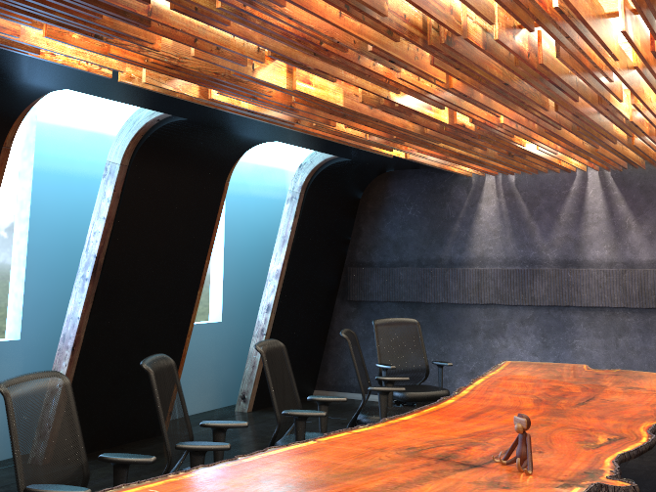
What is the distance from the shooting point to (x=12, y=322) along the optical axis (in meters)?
8.48

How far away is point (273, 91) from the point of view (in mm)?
6088

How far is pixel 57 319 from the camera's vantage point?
883 centimetres

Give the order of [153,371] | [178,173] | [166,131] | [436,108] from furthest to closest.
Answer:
1. [178,173]
2. [166,131]
3. [436,108]
4. [153,371]

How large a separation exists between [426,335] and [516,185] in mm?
2303

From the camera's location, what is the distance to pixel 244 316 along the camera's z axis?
38.8 ft

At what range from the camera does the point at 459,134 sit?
7709mm

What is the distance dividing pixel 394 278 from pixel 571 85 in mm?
6549

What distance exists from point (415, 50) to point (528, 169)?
5875mm

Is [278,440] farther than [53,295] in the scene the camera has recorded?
No

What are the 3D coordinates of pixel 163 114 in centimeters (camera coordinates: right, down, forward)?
(-148, -117, 765)

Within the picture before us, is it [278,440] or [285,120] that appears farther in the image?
[285,120]

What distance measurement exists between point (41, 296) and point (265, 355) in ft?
11.1

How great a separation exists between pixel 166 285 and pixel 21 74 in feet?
11.4

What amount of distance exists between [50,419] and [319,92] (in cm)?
280

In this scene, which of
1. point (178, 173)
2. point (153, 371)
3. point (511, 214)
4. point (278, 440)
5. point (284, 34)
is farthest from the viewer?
point (511, 214)

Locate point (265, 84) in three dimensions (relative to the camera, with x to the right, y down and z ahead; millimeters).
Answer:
(-417, -1061, 5615)

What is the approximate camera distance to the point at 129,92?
21.1ft

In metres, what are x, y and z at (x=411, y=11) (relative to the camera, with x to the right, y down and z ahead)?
(0.44, -1.23, 4.42)

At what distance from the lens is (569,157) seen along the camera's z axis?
980cm

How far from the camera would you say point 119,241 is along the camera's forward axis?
809 cm

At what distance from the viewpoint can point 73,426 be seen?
4.50m

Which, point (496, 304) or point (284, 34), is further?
point (496, 304)
